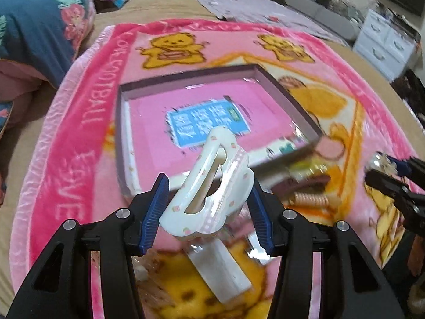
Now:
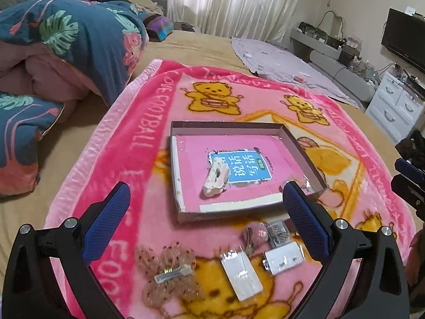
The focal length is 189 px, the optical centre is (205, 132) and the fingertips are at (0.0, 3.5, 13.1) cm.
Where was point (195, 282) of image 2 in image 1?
[158, 287]
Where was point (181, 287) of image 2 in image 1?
[142, 294]
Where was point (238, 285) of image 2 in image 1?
[215, 284]
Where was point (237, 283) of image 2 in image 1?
[215, 282]
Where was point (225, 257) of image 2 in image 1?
[194, 250]
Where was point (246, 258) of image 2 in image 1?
[222, 247]
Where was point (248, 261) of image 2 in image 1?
[226, 250]
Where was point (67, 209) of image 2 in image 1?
[26, 216]
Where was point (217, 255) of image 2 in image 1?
[184, 247]
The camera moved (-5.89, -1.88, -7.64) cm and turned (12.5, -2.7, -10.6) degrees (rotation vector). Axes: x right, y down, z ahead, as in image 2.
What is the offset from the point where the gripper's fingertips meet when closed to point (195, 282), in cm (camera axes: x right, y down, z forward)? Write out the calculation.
Match in image 1: (158, 287)
Lens distortion: too large to triangulate
Depth ≈ 17.9 cm
Right of the camera ≈ -1.2 cm
Down from the camera ≈ 18.5 cm
Offset = (right, down, depth) - fingertips = (-1.2, 18.5, 17.9) - (0.0, 3.5, 13.1) = (-1.2, 15.0, 4.8) cm
Between the fingers? no
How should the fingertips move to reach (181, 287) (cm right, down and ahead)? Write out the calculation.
Match in image 1: (142, 294)
Lens distortion: too large to triangulate
Depth ≈ 17.0 cm
Right of the camera ≈ -2.9 cm
Down from the camera ≈ 18.7 cm
Offset = (right, down, depth) - fingertips = (-2.9, 18.7, 17.0) - (0.0, 3.5, 13.1) = (-2.9, 15.2, 3.9) cm
Between the fingers? no
